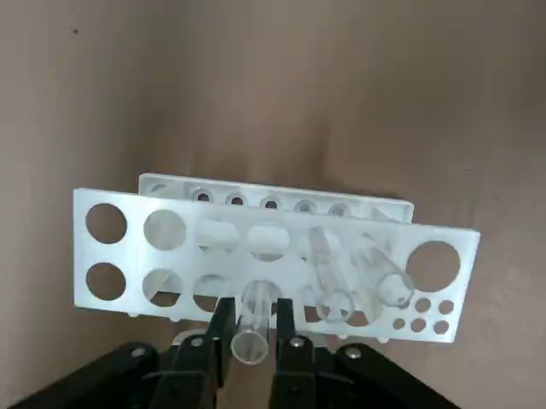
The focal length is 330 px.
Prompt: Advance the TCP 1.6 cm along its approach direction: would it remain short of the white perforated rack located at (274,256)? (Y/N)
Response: Y

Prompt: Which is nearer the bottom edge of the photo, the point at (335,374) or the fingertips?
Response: the point at (335,374)

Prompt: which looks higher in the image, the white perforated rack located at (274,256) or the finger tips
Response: the white perforated rack located at (274,256)

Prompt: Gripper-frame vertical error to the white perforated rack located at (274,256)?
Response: 2.2 cm up

